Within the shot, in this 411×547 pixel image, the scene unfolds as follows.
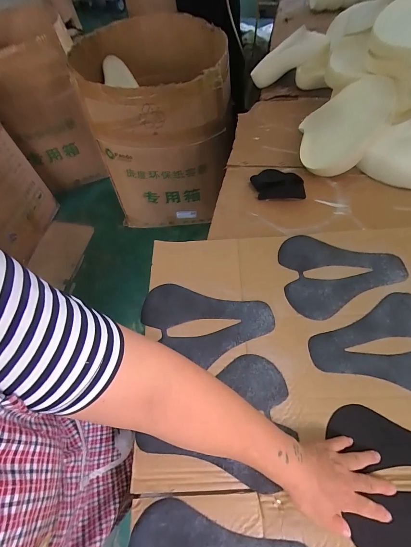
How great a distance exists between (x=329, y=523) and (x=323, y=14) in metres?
1.837

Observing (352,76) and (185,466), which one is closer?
(185,466)

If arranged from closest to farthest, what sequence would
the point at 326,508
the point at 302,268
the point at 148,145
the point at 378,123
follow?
the point at 326,508 < the point at 302,268 < the point at 378,123 < the point at 148,145

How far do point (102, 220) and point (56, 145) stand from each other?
1.547 ft

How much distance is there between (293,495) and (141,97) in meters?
1.098

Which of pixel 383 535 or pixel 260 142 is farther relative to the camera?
pixel 260 142

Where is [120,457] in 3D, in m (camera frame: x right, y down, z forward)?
(-0.151, 0.325, 0.490)

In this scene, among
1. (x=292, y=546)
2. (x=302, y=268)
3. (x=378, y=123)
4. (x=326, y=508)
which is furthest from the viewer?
(x=378, y=123)

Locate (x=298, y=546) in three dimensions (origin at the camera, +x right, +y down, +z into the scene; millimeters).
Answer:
(124, 367, 373)

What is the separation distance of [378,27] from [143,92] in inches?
26.94

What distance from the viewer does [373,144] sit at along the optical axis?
2.226 feet

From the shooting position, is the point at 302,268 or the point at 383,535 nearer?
the point at 383,535

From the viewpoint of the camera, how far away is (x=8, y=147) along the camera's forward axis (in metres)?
1.333

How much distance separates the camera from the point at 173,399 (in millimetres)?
271

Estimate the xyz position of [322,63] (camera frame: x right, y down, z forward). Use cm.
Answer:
(38.4, -68.8, 90.9)

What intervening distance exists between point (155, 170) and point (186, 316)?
891 millimetres

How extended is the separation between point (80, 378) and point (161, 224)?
1422mm

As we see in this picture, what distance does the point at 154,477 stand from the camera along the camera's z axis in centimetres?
40.2

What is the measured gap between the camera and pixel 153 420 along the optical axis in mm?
271

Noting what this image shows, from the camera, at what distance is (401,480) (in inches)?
15.61

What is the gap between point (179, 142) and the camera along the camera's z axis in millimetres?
1112

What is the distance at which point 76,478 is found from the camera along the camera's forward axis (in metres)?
0.362

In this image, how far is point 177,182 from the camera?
1.273 m
